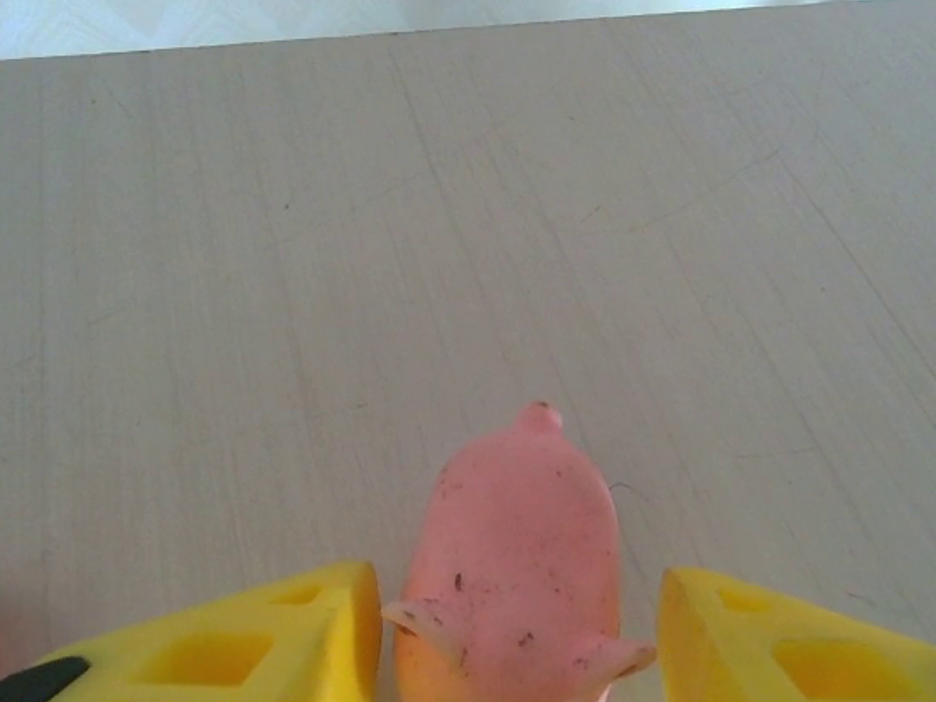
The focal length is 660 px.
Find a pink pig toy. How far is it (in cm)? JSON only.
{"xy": [508, 625], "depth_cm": 7.7}
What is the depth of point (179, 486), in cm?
10.6
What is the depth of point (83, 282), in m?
0.122
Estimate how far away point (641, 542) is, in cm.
11.2
